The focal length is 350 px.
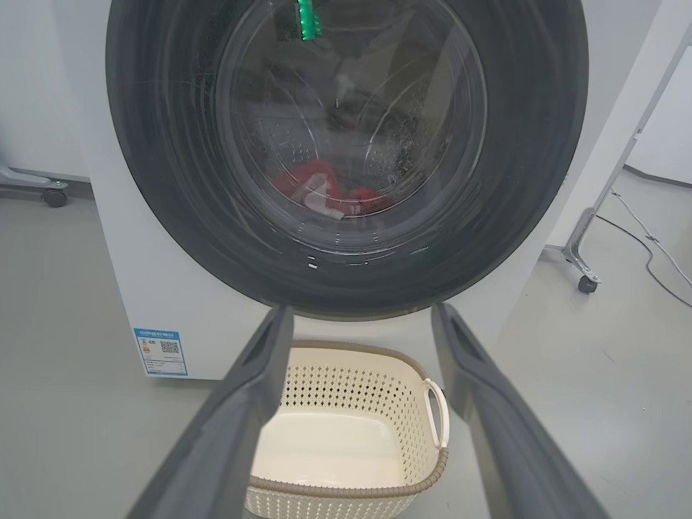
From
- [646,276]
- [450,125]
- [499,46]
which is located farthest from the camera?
[646,276]

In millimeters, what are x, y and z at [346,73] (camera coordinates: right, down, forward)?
(0, -205, 386)

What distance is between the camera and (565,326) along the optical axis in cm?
87.9

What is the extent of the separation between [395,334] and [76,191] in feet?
3.204

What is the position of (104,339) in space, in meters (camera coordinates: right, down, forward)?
(-0.428, 0.143, 0.628)

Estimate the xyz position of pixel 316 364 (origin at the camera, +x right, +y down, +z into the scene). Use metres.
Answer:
(-0.043, 0.157, 0.524)

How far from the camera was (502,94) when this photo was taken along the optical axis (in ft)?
1.107

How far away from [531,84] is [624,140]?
856mm

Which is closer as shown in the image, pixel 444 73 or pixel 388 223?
pixel 444 73

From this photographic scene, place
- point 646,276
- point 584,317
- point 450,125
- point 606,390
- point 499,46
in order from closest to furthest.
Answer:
1. point 499,46
2. point 450,125
3. point 606,390
4. point 584,317
5. point 646,276

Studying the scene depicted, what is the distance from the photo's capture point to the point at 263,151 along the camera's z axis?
42.0cm

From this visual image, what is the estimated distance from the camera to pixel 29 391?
1.721 ft

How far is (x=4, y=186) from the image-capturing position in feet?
2.994

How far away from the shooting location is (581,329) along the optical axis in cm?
87.9

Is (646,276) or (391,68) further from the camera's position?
(646,276)

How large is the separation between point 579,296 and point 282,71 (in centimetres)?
103.1

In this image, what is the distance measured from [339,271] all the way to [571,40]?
1.043ft

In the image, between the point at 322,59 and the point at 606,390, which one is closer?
the point at 322,59

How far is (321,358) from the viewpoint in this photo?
1.709ft

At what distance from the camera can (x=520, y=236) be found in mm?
389

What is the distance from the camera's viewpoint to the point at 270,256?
1.344 feet

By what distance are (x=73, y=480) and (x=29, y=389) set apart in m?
0.183

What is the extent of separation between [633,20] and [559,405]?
25.02 inches
